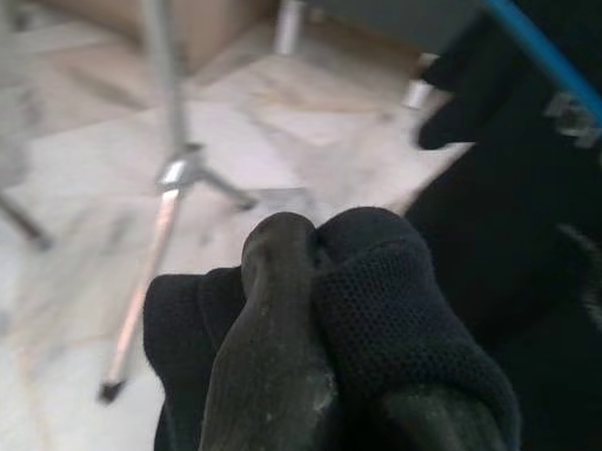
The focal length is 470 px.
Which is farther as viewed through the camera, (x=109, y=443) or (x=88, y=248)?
(x=88, y=248)

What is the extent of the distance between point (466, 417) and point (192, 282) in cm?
7.2

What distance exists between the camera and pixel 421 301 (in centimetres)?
6.6

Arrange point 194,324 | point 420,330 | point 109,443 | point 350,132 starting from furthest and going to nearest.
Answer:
point 350,132 > point 109,443 > point 194,324 > point 420,330

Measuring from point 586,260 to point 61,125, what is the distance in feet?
3.25

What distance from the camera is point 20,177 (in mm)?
890

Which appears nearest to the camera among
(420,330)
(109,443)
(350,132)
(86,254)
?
(420,330)

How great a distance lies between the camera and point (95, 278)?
808 millimetres

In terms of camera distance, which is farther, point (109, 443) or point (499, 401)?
point (109, 443)

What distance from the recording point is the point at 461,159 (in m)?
0.48

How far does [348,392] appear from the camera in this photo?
63 mm

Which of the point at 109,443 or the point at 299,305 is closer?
the point at 299,305

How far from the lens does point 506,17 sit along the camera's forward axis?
277 mm

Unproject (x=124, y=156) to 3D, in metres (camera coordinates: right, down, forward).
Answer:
(-0.368, -0.144, 0.969)

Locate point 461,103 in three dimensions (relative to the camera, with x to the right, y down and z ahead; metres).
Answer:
(0.152, -0.115, 0.445)

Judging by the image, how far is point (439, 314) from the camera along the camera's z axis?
0.07 m

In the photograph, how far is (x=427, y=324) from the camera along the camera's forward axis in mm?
64

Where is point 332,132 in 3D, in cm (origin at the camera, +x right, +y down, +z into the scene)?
(7.7, -22.8, 115.0)

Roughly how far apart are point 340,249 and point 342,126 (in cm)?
111.7

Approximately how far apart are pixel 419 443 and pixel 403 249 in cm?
2.8

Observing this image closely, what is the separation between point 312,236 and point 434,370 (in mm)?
42

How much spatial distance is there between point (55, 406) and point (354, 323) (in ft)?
2.49

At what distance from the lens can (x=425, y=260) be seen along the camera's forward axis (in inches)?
2.97
